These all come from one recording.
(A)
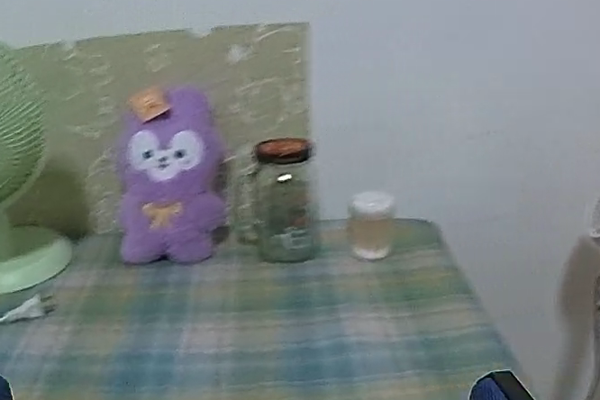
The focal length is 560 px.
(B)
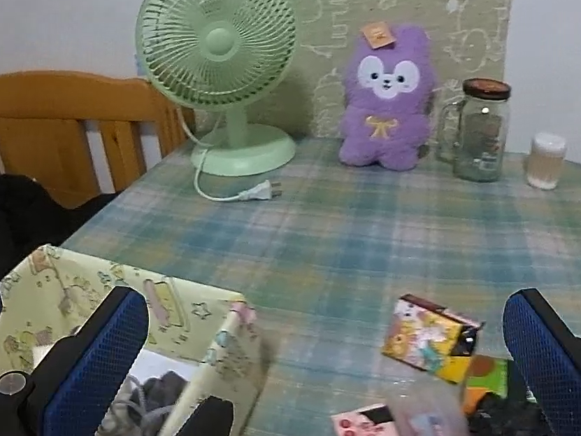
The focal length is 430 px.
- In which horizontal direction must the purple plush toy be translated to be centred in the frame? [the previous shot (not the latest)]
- right
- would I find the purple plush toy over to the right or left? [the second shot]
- right
